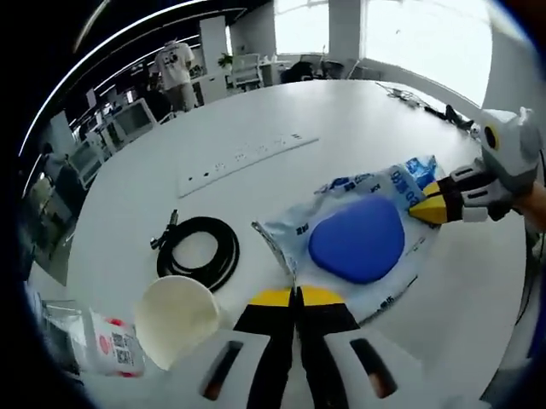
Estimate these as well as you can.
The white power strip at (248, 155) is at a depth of 0.33 meters.
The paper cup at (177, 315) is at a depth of 0.09 meters.
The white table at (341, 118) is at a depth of 0.43 meters.
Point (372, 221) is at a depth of 0.16 meters.
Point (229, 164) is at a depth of 0.31 meters.
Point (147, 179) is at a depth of 0.31 meters.
